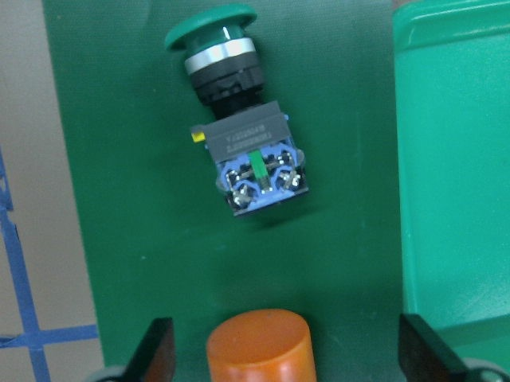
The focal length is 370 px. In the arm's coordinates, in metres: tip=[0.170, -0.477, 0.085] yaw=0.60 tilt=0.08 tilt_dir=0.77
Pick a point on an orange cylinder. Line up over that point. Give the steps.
Orange cylinder: at (259, 337)
Spot straight below the gripper: (283, 324)
Gap right in the image ≈ -0.011 m
Gap up in the image ≈ -0.003 m
Image right, in the arm's axes = (cos(yaw), sin(yaw)) = (cos(0.60), sin(0.60)) = (0.825, 0.565)
Image up, in the arm's axes = (-sin(yaw), cos(yaw)) = (-0.565, 0.825)
Move = gap right * image right + gap up * image up = -0.011 * (0.825, 0.565) + (-0.003) * (-0.565, 0.825) = (-0.007, -0.009) m
Target = tip + move = (0.170, -0.477) + (-0.007, -0.009) = (0.163, -0.486) m
Distance to move = sqrt((-0.007)^2 + (-0.009)^2) = 0.011 m
Lined up to begin with (within 0.02 m)? 0.011 < 0.02, so yes
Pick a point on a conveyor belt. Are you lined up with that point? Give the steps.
Conveyor belt: at (136, 238)
Spot straight below the gripper: (283, 324)
Gap right in the image ≈ -0.064 m
Gap up in the image ≈ 0.037 m
Image right, in the arm's axes = (cos(yaw), sin(yaw)) = (cos(0.60), sin(0.60)) = (0.825, 0.565)
Image up, in the arm's axes = (-sin(yaw), cos(yaw)) = (-0.565, 0.825)
Move = gap right * image right + gap up * image up = -0.064 * (0.825, 0.565) + 0.037 * (-0.565, 0.825) = (-0.074, -0.006) m
Target = tip + move = (0.170, -0.477) + (-0.074, -0.006) = (0.096, -0.483) m
Distance to move = sqrt((-0.074)^2 + (-0.006)^2) = 0.074 m
Lined up (within 0.02 m)? 0.074 >= 0.02, so no
